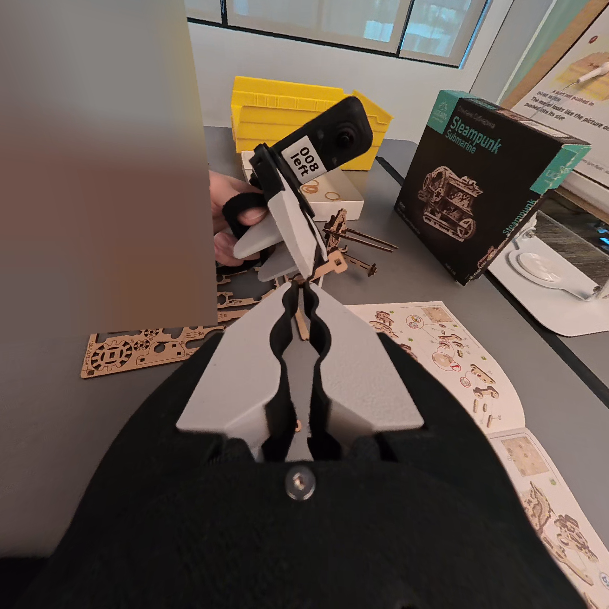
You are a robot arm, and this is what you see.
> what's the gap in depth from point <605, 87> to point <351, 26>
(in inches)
It's 75.5 inches farther away.
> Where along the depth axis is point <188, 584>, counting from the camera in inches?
The camera is 1.5 inches from point <188, 584>.
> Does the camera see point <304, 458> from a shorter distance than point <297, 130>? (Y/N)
Y
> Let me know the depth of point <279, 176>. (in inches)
About 7.0 inches from the camera.
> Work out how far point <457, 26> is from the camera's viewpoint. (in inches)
About 92.5 inches from the camera.
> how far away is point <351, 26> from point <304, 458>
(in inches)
It comes to 126.7 inches.
